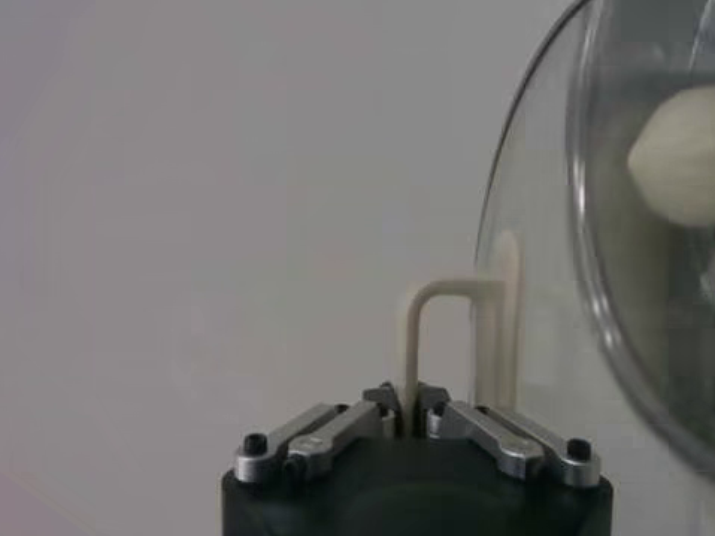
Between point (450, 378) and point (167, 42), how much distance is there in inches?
16.95

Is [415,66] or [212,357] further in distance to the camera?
[212,357]

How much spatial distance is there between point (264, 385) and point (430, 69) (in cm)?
35.7

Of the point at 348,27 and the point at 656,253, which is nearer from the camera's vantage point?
the point at 656,253

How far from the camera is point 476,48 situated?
462 millimetres

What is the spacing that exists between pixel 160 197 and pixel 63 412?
0.254m

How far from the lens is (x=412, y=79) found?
1.538ft

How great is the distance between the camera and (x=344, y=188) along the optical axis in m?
0.486

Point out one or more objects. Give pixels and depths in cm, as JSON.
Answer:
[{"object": "buns", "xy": [702, 151], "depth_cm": 23.7}]

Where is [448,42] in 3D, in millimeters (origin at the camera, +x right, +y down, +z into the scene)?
(87, -214, 463)

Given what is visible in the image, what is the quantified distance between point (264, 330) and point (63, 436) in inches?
9.83

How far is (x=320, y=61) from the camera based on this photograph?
471mm

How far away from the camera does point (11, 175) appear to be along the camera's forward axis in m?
0.502

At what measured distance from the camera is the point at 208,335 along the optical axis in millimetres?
513

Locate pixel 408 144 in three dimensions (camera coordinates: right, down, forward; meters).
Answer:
(0.050, -0.120, 0.477)

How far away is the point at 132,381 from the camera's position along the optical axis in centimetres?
52.4

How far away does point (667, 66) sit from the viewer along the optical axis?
0.271 metres

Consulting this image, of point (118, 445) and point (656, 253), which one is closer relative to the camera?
point (656, 253)
